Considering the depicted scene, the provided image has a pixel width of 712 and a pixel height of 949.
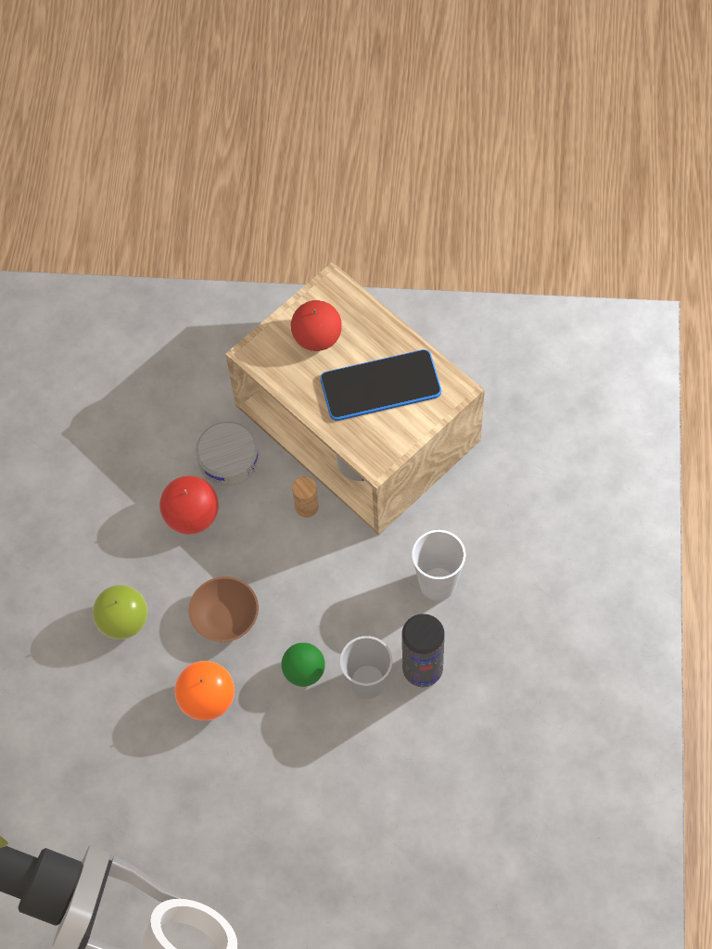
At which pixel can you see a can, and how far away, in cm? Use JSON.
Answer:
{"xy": [423, 650], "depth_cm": 221.6}

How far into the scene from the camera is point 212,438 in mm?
2462

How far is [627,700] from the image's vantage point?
2320 millimetres

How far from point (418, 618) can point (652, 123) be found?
5.783ft

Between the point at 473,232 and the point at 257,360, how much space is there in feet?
4.180

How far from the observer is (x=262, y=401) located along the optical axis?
8.248 ft

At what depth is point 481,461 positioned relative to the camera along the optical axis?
2.474m

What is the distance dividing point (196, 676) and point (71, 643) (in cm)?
20.2

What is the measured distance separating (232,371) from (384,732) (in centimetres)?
52.5

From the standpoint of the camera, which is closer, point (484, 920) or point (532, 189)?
point (484, 920)

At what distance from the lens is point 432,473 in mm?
2424

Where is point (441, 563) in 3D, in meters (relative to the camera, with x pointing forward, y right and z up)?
(2.389, 0.114, -0.118)

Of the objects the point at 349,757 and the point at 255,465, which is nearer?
the point at 349,757

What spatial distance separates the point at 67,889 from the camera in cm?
185.2

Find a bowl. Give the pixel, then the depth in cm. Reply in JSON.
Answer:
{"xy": [223, 609], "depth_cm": 238.6}

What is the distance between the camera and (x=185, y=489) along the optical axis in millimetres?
2376

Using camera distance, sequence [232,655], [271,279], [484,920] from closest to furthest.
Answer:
[484,920], [232,655], [271,279]

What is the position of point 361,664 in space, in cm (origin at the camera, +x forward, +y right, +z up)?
(233.8, 0.7, -24.7)

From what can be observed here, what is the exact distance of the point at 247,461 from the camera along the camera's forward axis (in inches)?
96.28
